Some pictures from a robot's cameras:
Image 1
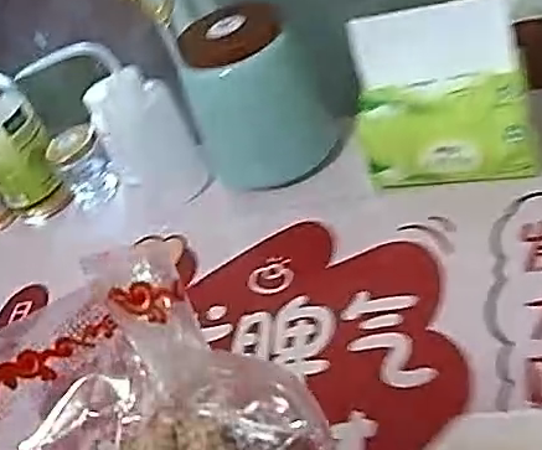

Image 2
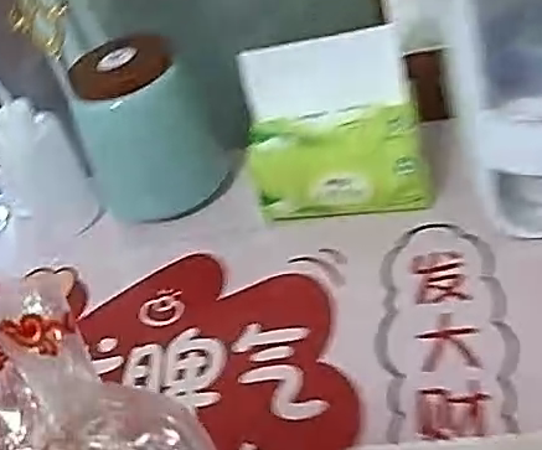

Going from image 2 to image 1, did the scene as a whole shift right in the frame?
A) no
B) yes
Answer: B) yes
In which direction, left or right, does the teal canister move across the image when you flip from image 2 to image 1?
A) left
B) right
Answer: B) right
